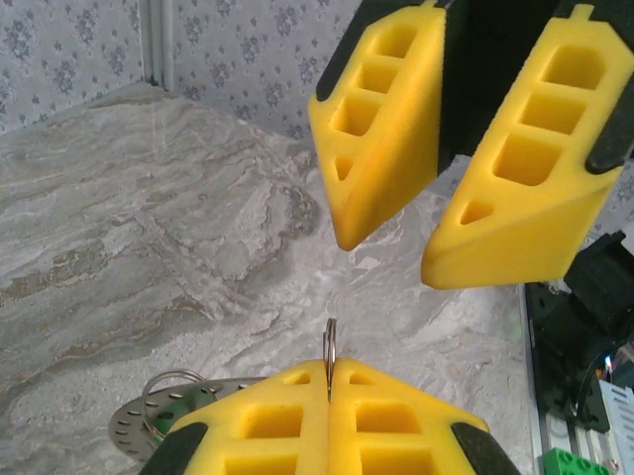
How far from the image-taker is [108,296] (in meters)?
0.37

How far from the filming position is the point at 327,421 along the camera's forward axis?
0.210ft

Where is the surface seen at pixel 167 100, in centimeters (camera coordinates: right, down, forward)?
(-27.5, -24.7, 69.1)

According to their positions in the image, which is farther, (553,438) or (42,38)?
(42,38)

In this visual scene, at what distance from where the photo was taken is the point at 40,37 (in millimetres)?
541

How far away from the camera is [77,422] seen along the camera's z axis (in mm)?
289

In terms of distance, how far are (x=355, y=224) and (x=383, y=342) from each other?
1.108ft

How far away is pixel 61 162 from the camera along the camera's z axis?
501 millimetres

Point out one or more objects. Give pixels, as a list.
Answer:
- thin keyring (328, 341)

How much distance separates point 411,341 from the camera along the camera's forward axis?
417 millimetres

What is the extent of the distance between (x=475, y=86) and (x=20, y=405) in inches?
14.38

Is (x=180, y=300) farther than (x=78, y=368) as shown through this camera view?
Yes

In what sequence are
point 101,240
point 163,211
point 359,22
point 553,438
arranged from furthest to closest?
point 163,211, point 101,240, point 553,438, point 359,22

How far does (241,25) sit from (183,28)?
121mm

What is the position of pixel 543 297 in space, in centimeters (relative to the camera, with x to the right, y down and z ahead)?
(29.3, 7.8, 51.0)

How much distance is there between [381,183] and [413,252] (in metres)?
0.44

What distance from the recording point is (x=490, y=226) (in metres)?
0.08

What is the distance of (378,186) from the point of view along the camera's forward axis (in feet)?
0.33
